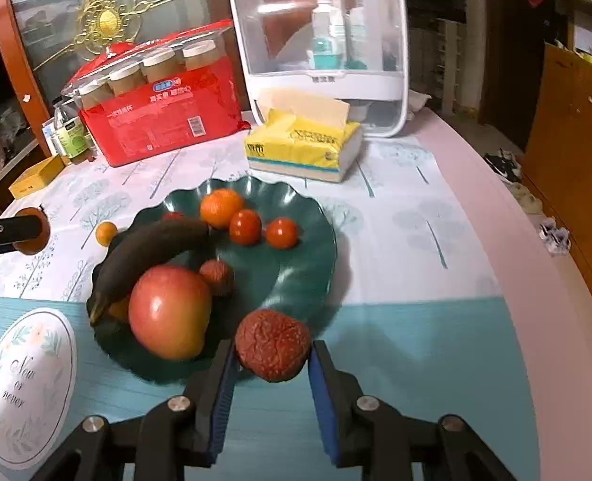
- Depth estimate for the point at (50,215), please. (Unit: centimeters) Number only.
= 41.1
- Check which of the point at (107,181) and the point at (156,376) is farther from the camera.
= point at (107,181)
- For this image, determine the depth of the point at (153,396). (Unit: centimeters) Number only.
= 17.9
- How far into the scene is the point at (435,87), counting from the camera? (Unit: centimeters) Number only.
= 263.4
